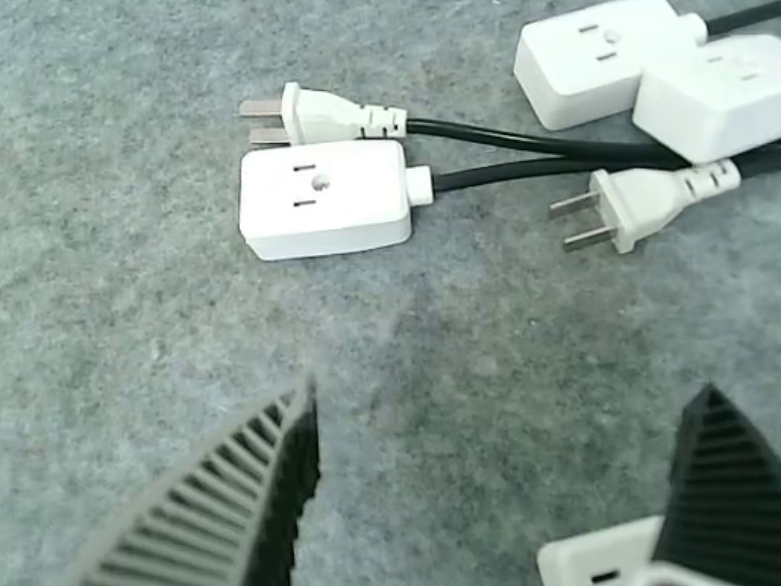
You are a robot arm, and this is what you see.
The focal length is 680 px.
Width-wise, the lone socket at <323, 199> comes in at 3.2cm.
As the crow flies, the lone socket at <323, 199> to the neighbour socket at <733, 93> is 11.3cm.
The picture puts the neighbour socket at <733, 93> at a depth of 18.1cm.
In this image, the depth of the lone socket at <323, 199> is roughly 19.5cm.
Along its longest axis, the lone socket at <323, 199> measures 5.5cm.
